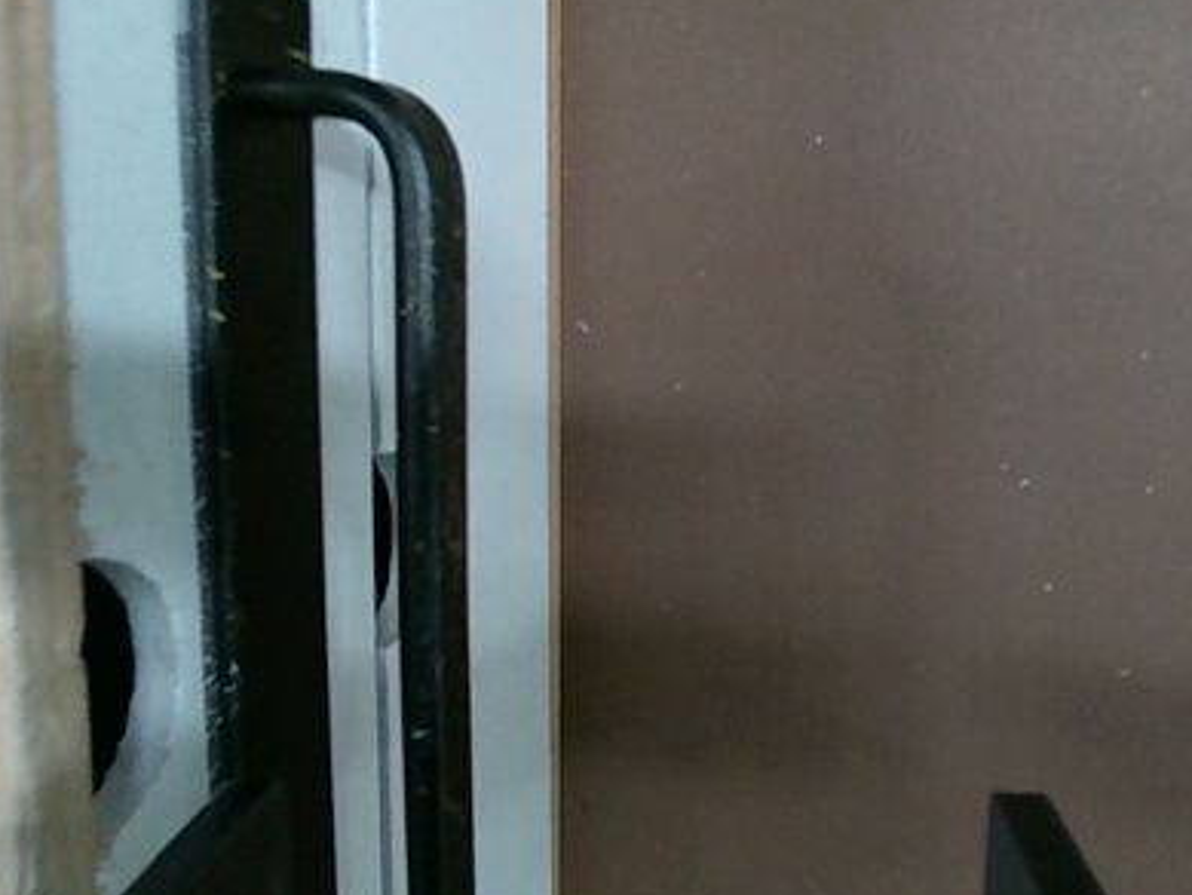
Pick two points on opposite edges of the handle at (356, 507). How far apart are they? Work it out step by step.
Real span ≈ 3.6 cm
Opposite edges: (216, 510), (464, 505)
Apparent span = sqrt((464 - 216)^2 + (510 - 505)^2) = 248 px
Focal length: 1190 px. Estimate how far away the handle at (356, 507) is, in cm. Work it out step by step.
Distance = focal length * real span / apparent span = 1190 * 3.6 / 248 = 17.3 cm
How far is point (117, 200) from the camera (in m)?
0.16
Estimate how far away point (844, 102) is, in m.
0.32
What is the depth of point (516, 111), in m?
0.30
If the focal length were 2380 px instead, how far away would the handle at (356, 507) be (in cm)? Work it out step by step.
Distance = focal length * real span / apparent span = 2380 * 3.6 / 248 = 34.5 cm
